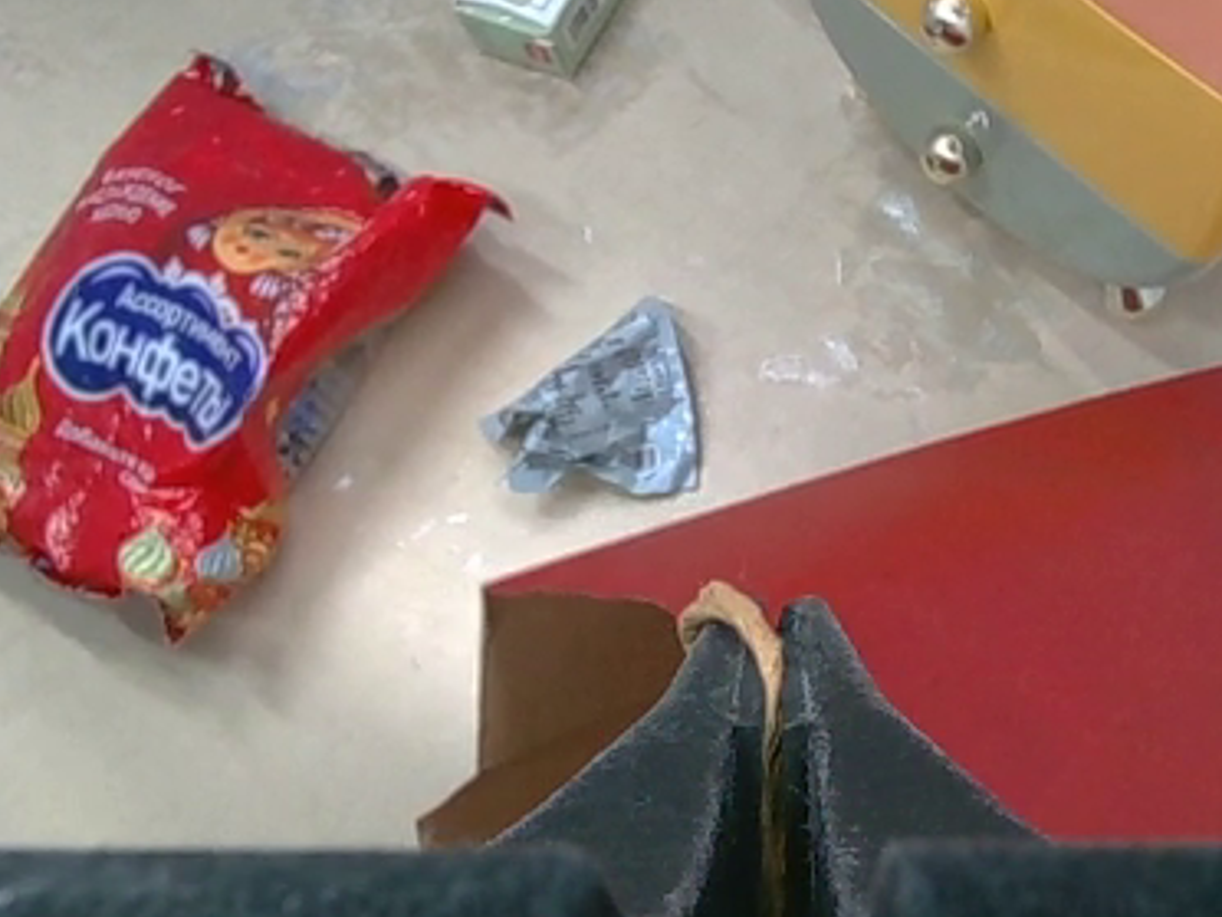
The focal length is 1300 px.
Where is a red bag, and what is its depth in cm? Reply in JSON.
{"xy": [175, 353], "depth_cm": 49.8}
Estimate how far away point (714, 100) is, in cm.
59.3
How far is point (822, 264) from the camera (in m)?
0.56
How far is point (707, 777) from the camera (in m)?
0.09
